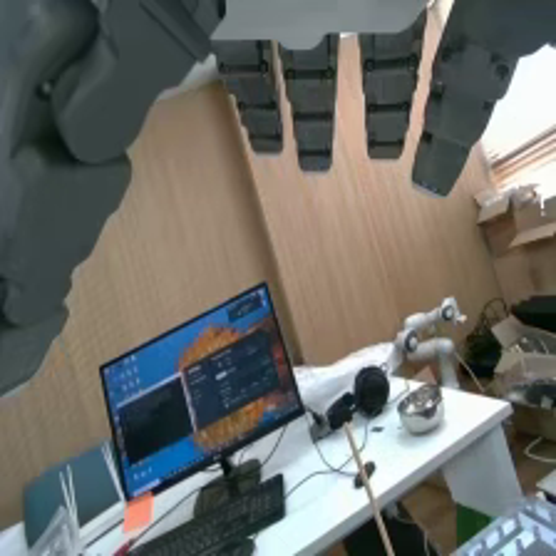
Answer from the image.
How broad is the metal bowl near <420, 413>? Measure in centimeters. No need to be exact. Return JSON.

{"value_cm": 10}

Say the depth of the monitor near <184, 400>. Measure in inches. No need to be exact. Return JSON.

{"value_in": 40}

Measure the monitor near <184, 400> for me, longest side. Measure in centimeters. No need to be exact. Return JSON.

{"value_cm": 53}

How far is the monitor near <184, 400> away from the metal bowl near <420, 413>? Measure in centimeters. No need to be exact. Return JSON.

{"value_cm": 66}

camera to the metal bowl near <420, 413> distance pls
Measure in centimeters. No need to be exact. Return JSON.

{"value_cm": 80}

